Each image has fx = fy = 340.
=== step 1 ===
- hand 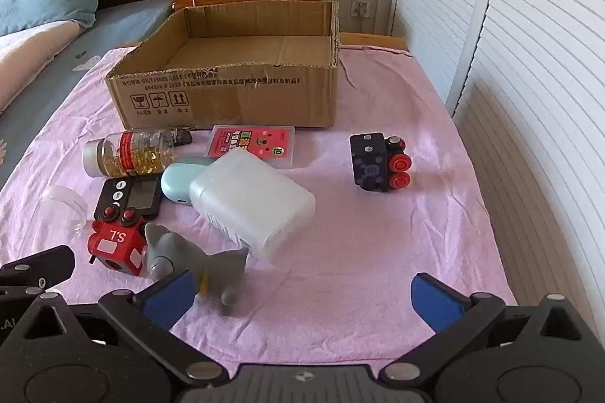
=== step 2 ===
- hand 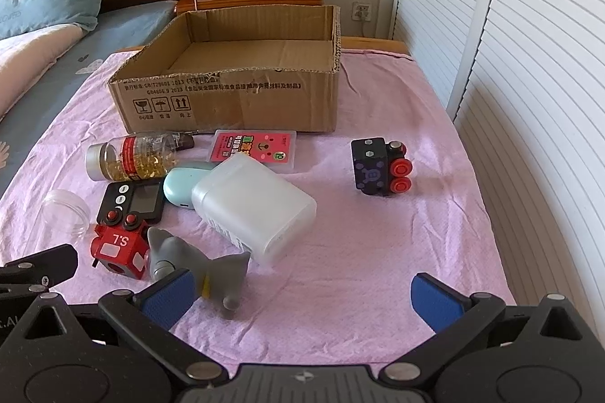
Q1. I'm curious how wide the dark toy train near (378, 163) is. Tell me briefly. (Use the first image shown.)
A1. That'd be about 0.051 meters.

